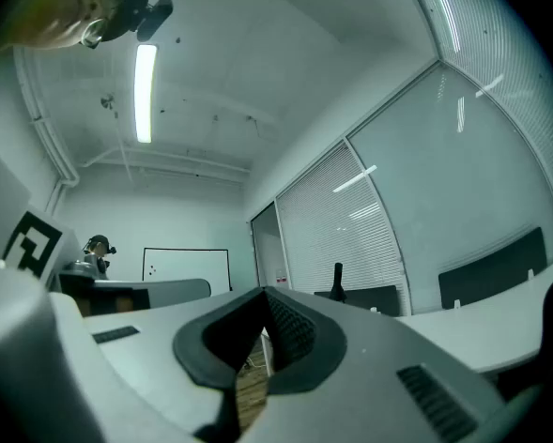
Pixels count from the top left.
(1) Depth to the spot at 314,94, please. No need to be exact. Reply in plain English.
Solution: The spot at 314,94 lies at roughly 147 cm from the camera.
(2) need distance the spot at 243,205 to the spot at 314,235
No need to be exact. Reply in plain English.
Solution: The actual distance between the spot at 243,205 and the spot at 314,235 is close to 185 cm.
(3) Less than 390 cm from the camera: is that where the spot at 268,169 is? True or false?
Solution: True.
